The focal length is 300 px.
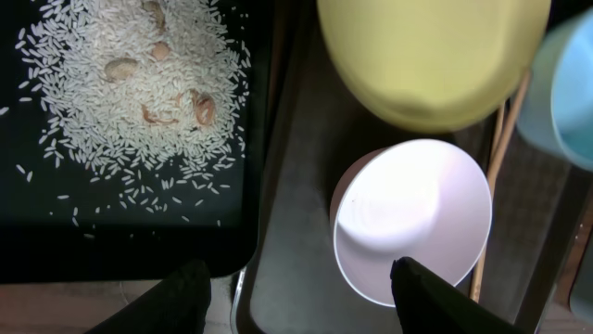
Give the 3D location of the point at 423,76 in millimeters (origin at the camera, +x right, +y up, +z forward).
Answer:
(98, 71, 235)

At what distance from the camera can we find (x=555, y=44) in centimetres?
22.6

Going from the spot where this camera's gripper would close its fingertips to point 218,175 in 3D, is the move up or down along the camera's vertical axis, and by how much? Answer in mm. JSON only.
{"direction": "up", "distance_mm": 28}

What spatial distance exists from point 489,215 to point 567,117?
142mm

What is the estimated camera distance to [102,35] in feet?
0.596

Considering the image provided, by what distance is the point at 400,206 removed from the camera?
25.0 centimetres

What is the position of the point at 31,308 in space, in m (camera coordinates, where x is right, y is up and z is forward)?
(-0.186, -0.098, 0.208)

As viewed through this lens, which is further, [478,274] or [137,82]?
[478,274]

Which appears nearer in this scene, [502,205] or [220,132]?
[220,132]

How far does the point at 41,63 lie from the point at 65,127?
0.039m

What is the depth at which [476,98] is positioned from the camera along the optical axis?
24.4cm

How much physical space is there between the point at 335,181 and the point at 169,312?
0.176 metres

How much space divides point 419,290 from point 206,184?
0.561 feet

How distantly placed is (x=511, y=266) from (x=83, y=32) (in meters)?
0.399

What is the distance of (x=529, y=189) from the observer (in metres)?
0.279

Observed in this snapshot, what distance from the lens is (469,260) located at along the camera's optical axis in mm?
226

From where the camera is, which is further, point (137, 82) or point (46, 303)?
point (46, 303)

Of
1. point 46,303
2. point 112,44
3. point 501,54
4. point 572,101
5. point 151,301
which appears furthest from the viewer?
point 572,101

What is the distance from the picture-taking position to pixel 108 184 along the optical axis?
20.0 centimetres

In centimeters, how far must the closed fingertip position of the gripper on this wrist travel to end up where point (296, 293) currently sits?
16.7

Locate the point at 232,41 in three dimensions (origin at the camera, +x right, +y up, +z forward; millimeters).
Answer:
(-45, 85, 201)

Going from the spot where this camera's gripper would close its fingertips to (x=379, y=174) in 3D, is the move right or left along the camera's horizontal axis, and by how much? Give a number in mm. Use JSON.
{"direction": "right", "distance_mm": 65}

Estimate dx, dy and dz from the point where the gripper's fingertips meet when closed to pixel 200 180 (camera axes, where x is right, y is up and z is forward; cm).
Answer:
(-6.9, 2.5, 11.8)

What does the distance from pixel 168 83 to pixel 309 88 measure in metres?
0.095

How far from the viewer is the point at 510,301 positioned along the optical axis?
0.299 m

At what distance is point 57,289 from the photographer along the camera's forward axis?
8.25 inches

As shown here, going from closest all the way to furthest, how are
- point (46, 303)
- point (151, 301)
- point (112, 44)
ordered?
point (151, 301)
point (112, 44)
point (46, 303)
